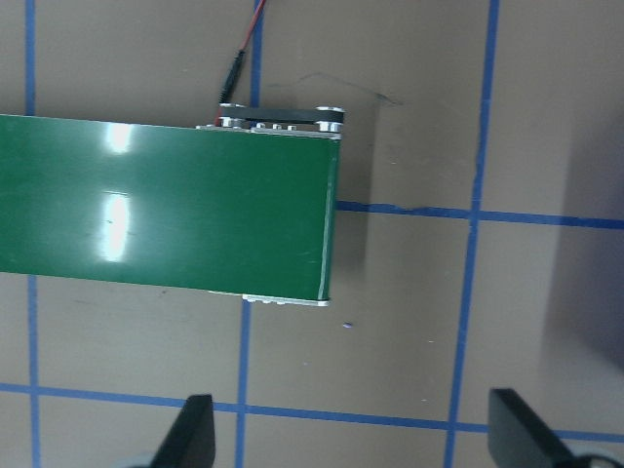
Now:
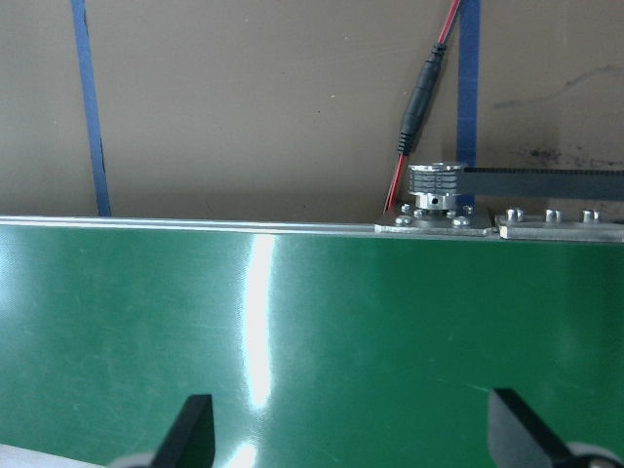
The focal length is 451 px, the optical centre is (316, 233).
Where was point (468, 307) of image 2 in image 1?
[236, 166]
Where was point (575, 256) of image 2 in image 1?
[280, 142]
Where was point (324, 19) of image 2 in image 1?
[183, 28]
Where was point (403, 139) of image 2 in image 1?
[221, 96]
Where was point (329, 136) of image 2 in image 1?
[181, 91]
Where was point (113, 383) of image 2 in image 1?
[33, 215]
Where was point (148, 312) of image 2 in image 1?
[64, 169]
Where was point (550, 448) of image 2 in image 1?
on the gripper
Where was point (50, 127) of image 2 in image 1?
out of view
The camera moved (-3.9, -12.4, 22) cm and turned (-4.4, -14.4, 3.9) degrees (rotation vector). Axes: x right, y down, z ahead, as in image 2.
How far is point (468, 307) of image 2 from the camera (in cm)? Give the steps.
In image 1: (236, 166)
Lens distortion: small
Without the rotation = (236, 166) rotated by (4.4, 14.4, -3.9) degrees = (344, 133)
Disparity in y = 133 − 307 = -174 px
Pixels from centre = 133 − 233 = -100 px
Depth = (focal length × move down − pixels from centre × move ahead) ÷ disparity = (451 × (-12.4) − (-100) × 22) ÷ (-174) = (-5592.4 − (-2200)) ÷ (-174) = -3392.4 ÷ (-174) = 19.5 cm
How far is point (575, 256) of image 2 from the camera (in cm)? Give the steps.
In image 1: (280, 142)
Lens distortion: small
Without the rotation = (280, 142) rotated by (4.4, 14.4, -3.9) degrees = (387, 103)
Disparity in x = 387 − 575 = -188 px
Pixels from centre = 387 − 316 = 71 px
Depth = (focal length × move right − pixels from centre × move ahead) ÷ disparity = (451 × (-3.9) − 71 × 22) ÷ (-188) = (-1758.9 − 1562) ÷ (-188) = -3320.9 ÷ (-188) = 17.7 cm
